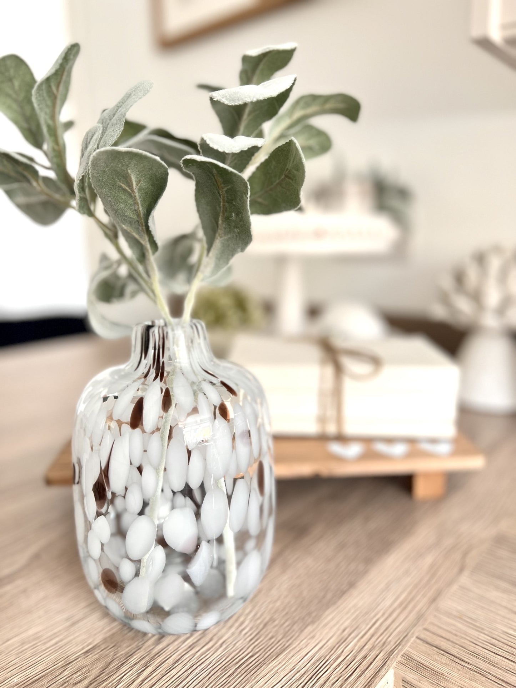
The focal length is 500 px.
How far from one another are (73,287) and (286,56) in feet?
6.61

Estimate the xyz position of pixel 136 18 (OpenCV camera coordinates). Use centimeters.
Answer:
(-32, -85, 131)

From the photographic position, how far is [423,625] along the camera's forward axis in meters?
0.30

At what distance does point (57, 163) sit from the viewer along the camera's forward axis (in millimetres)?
264

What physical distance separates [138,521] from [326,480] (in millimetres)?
267

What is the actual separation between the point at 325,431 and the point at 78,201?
31cm

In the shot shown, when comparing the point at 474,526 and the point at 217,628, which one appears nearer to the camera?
the point at 217,628

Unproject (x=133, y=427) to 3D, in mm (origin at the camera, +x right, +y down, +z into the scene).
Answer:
(-64, 43, 259)

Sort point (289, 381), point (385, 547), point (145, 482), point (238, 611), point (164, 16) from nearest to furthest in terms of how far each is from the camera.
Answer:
point (145, 482), point (238, 611), point (385, 547), point (289, 381), point (164, 16)

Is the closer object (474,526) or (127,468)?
(127,468)

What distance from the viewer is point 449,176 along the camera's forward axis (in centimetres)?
85

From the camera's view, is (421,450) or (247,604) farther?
(421,450)

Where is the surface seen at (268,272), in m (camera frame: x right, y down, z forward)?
(0.02, -0.17, 1.16)

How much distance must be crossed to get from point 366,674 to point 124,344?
852mm

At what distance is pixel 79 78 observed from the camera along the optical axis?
53.9 inches

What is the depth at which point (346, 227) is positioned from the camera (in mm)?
756

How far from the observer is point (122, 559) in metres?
0.26

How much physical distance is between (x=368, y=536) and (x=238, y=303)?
0.52m

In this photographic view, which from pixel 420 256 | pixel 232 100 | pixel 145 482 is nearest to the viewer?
pixel 232 100

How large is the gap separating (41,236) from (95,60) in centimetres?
94

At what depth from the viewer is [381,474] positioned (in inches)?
19.5

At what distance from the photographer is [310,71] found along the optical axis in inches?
39.0

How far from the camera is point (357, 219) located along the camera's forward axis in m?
0.77
